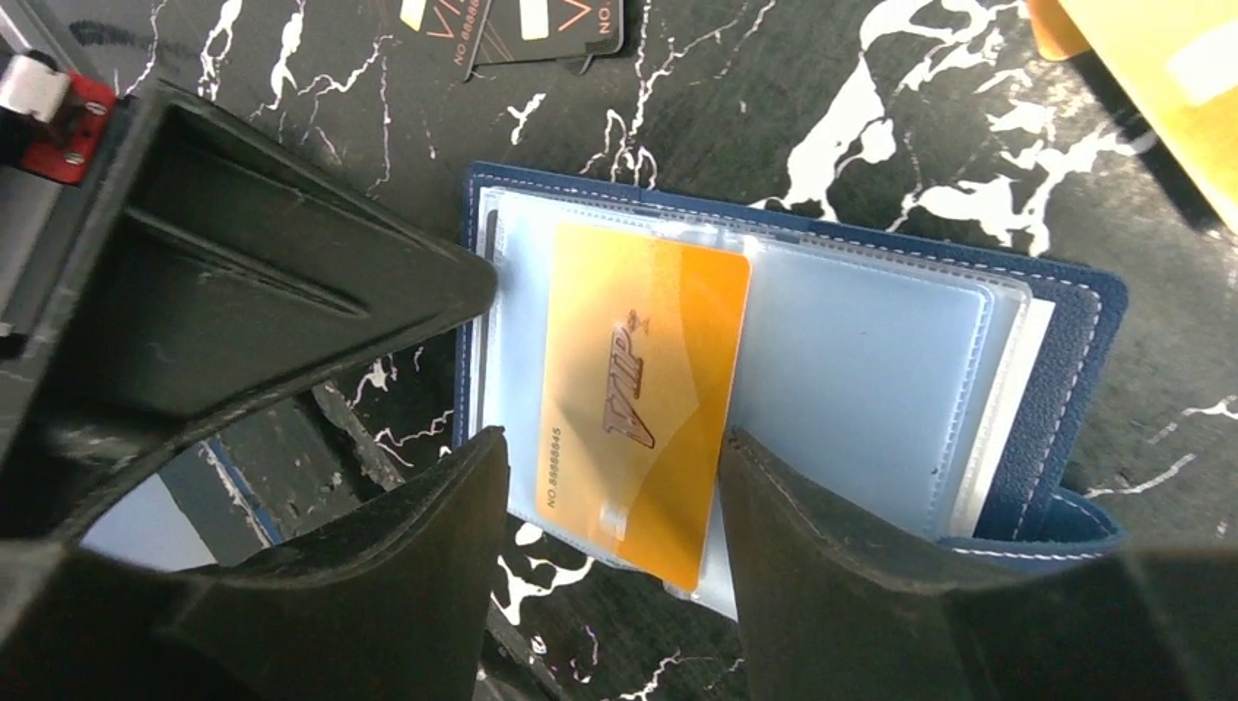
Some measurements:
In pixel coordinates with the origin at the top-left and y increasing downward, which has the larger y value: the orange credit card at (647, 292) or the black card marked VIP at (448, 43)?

The orange credit card.

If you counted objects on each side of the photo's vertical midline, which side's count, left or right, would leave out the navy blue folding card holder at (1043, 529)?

Left.

